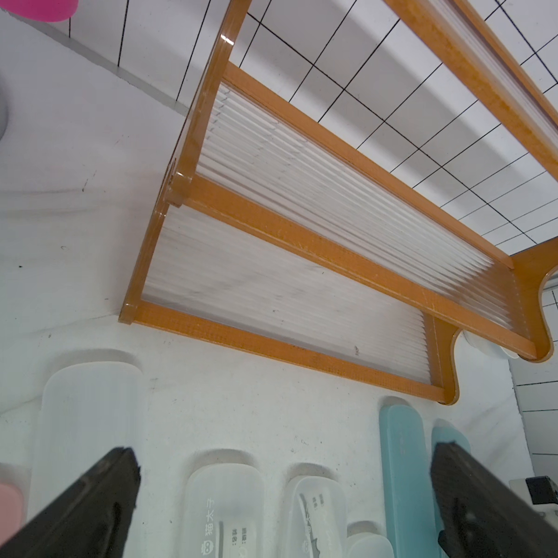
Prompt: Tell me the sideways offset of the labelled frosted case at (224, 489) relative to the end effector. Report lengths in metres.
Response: The TCP must translate sideways to align with the labelled frosted case at (224, 489), by 0.046 m left.

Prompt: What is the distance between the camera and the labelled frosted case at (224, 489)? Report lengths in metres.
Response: The distance between the lens and the labelled frosted case at (224, 489) is 0.296 m.

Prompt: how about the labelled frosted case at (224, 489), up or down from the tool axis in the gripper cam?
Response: In the camera picture, the jaws need to travel toward the labelled frosted case at (224, 489) by going down.

